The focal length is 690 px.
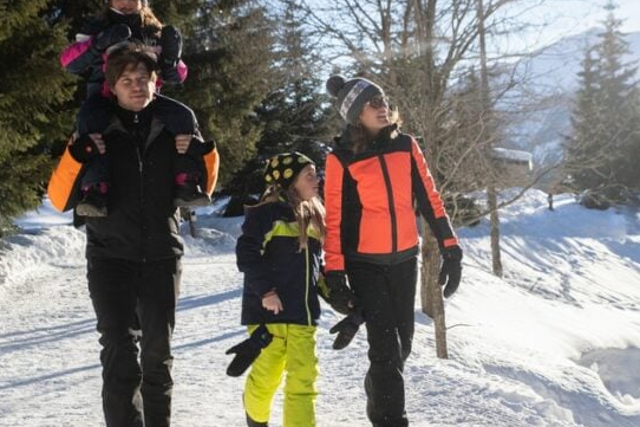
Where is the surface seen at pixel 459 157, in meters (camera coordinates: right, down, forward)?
(1.56, -0.62, 7.63)

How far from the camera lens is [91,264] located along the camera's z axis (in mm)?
3360

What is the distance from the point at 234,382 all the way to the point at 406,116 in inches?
160

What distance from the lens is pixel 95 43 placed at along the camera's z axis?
12.5 ft

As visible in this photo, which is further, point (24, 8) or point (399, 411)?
point (24, 8)

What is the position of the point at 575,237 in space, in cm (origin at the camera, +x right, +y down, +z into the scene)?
(950, 88, 2525)

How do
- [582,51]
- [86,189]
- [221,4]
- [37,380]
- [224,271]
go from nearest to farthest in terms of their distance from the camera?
[86,189]
[37,380]
[582,51]
[224,271]
[221,4]

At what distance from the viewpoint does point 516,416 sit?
4176mm

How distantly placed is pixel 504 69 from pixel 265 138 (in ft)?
42.3

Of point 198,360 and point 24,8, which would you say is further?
point 24,8

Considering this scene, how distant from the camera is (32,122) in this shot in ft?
35.7

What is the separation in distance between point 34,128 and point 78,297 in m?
2.53

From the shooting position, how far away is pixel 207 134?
16.2 meters

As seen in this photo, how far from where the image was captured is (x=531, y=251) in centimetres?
2218

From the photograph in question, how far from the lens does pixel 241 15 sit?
1677 centimetres

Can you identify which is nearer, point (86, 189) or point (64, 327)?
point (86, 189)

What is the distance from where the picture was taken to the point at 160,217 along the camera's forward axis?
11.2 ft

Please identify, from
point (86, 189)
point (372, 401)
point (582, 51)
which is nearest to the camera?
point (86, 189)

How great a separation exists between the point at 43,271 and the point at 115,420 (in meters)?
9.72

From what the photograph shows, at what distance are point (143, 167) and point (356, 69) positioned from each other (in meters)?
5.23

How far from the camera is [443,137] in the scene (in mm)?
7762

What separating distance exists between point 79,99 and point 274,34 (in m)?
7.28

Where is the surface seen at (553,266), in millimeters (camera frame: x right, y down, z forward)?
(7194, 1639, 20932)
